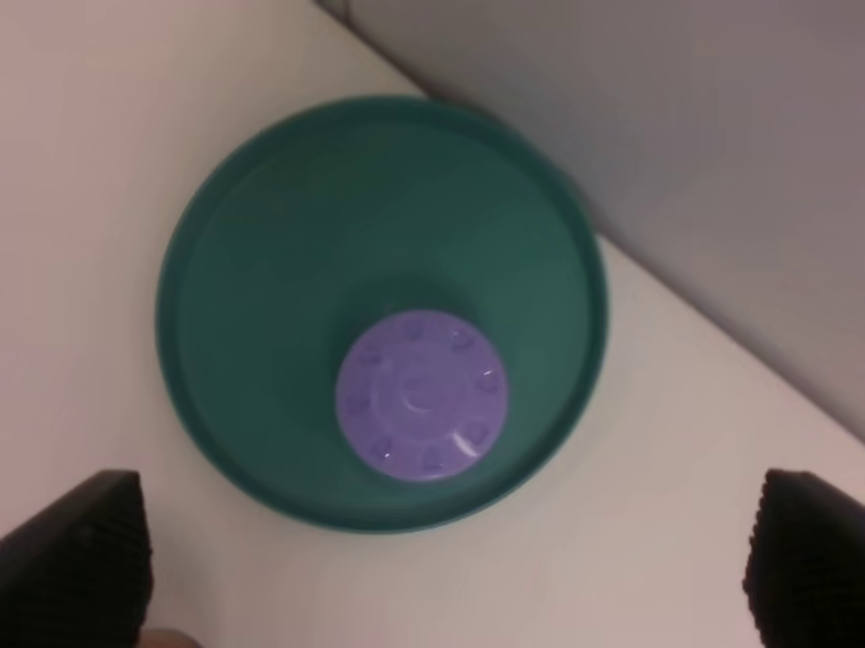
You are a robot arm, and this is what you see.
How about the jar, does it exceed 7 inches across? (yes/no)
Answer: no
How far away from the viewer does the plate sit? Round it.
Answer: It's about 17 inches away.
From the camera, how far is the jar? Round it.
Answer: Maybe 15 inches.
